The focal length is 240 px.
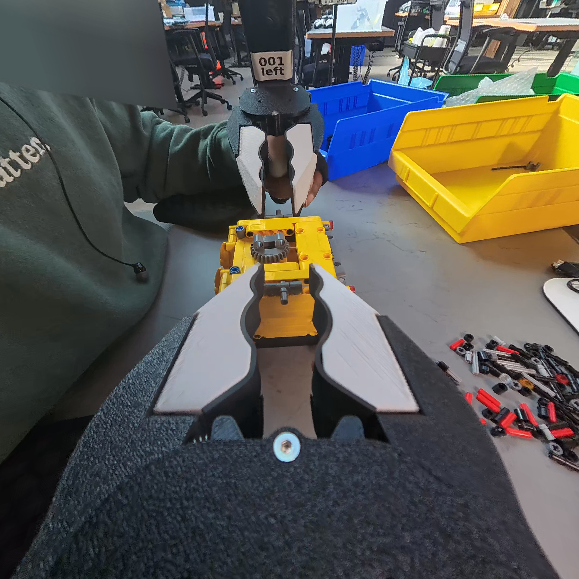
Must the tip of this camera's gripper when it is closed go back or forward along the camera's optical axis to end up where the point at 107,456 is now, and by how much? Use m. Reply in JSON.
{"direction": "back", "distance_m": 0.099}

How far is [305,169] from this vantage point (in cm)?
21.6

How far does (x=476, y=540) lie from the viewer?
40 millimetres

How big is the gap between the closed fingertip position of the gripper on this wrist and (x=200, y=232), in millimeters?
266

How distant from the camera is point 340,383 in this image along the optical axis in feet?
0.23

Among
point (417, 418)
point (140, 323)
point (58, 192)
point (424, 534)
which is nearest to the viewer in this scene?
point (424, 534)

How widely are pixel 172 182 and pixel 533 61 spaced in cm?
543.3

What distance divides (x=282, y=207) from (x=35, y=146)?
289 millimetres

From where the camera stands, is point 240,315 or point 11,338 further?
point 11,338

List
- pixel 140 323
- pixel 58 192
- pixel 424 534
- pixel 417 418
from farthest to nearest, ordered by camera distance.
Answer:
1. pixel 140 323
2. pixel 58 192
3. pixel 417 418
4. pixel 424 534

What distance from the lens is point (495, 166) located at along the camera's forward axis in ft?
1.52

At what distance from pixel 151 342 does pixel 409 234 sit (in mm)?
359

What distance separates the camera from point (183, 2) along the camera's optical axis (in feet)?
13.53

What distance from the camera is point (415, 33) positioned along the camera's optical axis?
6.170 feet

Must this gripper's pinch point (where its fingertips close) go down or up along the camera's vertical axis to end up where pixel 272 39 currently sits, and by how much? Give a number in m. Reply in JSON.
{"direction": "up", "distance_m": 0.204}

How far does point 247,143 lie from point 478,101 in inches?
20.21

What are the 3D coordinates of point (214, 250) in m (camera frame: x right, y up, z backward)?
(-0.106, 0.055, -0.342)

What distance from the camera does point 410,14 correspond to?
3.64 metres

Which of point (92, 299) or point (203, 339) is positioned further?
point (92, 299)

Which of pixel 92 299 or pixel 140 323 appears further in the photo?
pixel 140 323

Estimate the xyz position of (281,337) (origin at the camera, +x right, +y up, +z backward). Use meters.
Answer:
(-0.007, -0.044, -0.223)

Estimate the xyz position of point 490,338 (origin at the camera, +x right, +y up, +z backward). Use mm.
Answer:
(198, -49, -240)

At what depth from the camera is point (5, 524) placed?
0.15m

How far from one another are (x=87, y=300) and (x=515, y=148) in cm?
69.3

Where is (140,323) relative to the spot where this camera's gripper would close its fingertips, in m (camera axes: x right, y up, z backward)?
(-0.162, -0.051, -0.111)

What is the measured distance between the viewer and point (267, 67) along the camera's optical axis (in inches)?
9.32

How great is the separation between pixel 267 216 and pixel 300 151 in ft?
0.35
